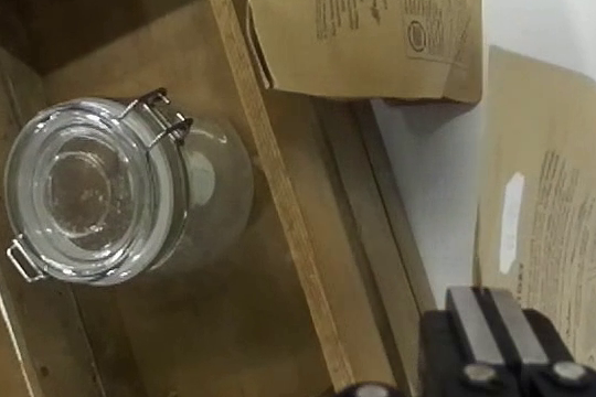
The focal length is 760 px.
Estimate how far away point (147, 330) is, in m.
0.497
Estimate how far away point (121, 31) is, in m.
0.478
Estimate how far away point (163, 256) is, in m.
0.386
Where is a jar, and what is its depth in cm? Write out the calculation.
Location: (126, 172)
Endpoints: (116, 101), (137, 275)
Span in the image = √((137 - 116)² + (275 - 101)²) = 175 px
Real span ≈ 8.7 cm
Depth = focal length · real span / span in the image = 760 · 8.7 / 175 = 37.8 cm
